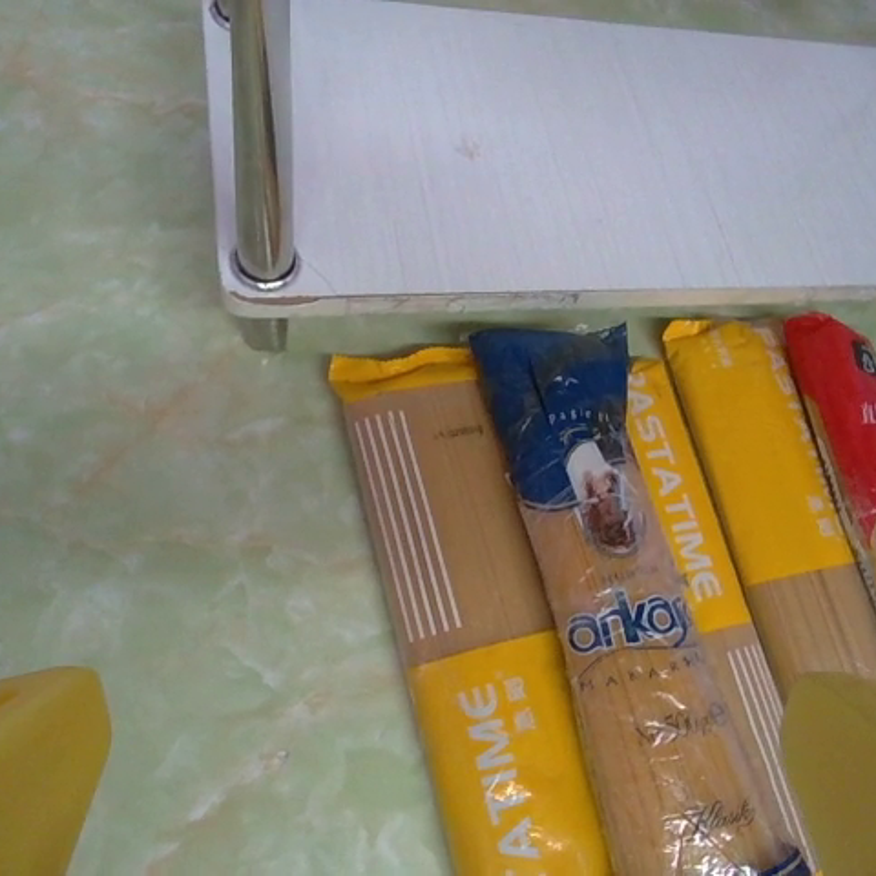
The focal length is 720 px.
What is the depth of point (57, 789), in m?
0.080
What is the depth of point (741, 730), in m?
0.325
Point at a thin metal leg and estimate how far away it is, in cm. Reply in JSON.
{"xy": [250, 108], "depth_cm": 22.8}
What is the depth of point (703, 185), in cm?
40.6
